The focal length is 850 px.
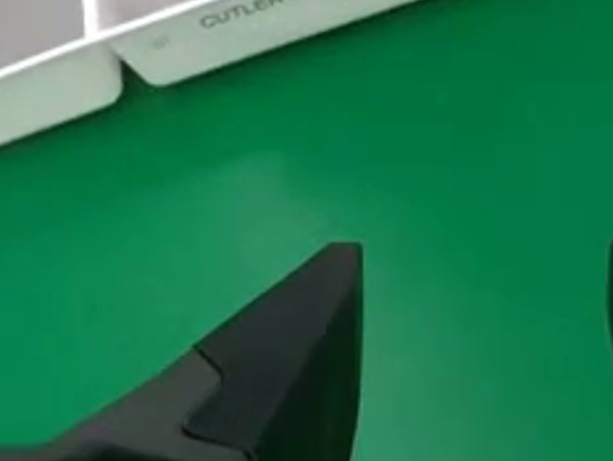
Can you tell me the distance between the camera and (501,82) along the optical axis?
329mm

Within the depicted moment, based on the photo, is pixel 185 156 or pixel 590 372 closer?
pixel 590 372

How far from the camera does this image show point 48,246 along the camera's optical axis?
1.140ft

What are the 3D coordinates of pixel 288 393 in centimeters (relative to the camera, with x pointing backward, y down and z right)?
(-6.9, 1.3, -0.1)

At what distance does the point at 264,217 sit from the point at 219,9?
8.2 cm

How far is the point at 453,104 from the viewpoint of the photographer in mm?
330

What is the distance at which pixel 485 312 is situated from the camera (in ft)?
0.930

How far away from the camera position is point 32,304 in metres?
0.335

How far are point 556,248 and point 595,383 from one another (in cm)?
4.9

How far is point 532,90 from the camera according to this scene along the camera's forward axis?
0.323 meters

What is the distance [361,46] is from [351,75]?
0.054 feet

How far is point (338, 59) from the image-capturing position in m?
0.358

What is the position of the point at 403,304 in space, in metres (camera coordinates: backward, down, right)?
(-0.293, 0.025, 0.034)

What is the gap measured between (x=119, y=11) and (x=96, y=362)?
14.4 cm

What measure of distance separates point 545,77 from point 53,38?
22.6 centimetres

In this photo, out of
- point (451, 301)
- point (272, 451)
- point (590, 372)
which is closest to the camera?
point (272, 451)

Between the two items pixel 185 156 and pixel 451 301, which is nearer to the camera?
pixel 451 301

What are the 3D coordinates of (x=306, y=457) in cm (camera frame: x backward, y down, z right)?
(-7.5, 1.9, 0.0)

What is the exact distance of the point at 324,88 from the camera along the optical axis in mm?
352

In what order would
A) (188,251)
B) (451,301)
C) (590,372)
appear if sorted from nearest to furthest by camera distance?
1. (590,372)
2. (451,301)
3. (188,251)

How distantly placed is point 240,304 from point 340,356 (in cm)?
22.6

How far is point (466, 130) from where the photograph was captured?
0.322 m

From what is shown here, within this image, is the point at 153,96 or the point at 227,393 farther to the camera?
the point at 153,96
